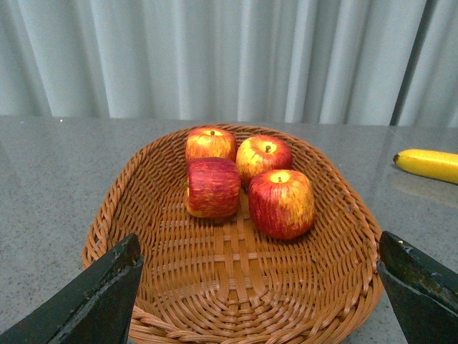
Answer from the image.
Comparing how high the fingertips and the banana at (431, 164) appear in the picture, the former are lower.
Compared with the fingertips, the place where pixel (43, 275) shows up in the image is lower.
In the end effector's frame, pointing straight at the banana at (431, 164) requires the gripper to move down.
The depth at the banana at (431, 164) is 43 cm.
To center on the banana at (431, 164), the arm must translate right.
